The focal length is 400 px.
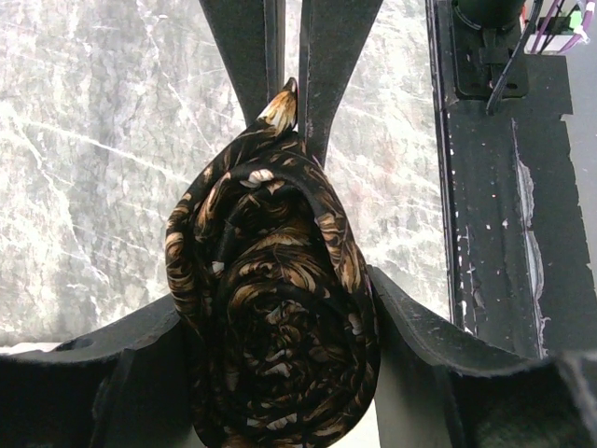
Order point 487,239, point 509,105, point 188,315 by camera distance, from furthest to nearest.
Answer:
1. point 509,105
2. point 487,239
3. point 188,315

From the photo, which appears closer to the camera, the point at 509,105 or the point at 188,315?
the point at 188,315

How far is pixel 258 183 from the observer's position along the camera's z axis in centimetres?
9.9

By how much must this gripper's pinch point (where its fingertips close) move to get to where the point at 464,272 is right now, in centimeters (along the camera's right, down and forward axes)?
(14.6, 2.4, 20.0)

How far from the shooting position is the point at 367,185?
14.74 inches

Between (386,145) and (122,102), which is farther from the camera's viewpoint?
(122,102)

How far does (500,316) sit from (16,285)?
42.7 cm

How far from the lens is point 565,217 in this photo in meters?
0.35

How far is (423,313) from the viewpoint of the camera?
97 mm

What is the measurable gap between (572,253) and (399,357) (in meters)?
0.34

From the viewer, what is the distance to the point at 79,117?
1.336ft

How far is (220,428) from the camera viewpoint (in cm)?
10.6

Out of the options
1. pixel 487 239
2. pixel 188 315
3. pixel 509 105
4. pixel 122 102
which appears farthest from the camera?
pixel 122 102

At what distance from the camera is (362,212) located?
14.49 inches

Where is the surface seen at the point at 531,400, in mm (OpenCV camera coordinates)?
(25, 19, 42)

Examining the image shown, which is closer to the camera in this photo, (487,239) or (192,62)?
(487,239)

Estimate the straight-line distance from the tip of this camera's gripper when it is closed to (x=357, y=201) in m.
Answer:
0.23

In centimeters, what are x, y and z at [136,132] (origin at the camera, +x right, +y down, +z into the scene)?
(-15.8, -9.0, 40.0)

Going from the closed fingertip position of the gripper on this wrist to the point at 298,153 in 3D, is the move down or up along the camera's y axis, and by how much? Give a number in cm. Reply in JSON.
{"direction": "up", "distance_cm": 3.7}

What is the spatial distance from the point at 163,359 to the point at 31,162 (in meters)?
0.40

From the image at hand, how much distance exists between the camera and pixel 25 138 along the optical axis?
404mm

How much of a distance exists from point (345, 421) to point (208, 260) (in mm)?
55

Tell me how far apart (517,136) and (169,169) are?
334 millimetres

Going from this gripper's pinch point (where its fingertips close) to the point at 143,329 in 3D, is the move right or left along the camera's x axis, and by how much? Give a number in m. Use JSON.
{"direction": "left", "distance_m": 0.033}

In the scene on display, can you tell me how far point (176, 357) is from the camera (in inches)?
3.64

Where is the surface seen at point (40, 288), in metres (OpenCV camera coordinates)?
(-0.229, 0.058, 0.365)

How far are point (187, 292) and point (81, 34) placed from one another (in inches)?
17.61
